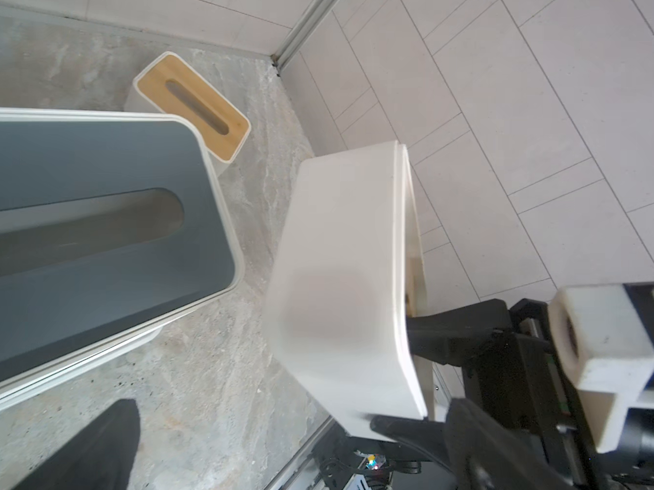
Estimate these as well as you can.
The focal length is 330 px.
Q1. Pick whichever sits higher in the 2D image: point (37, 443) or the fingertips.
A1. The fingertips are higher in the 2D image.

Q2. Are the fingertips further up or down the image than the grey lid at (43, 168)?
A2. In the image, the fingertips appear further down.

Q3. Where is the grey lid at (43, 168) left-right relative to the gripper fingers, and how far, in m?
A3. The lateral move that lines the hand up with the grey lid at (43, 168) is 0.131 m to the left.

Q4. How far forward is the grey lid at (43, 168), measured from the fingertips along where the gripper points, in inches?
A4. Looking down the gripper's axis, the fingertips are behind the grey lid at (43, 168) by 4.0 in.

